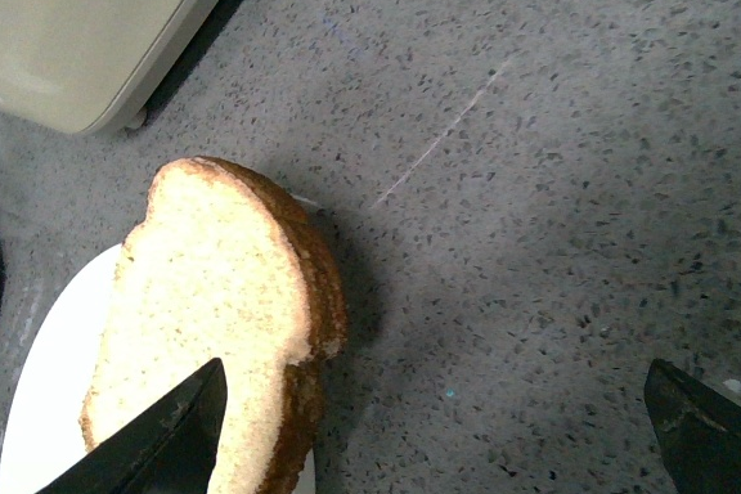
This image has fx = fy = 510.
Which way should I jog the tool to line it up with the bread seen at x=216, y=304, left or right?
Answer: left
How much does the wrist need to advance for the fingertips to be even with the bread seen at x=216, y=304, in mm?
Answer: 47
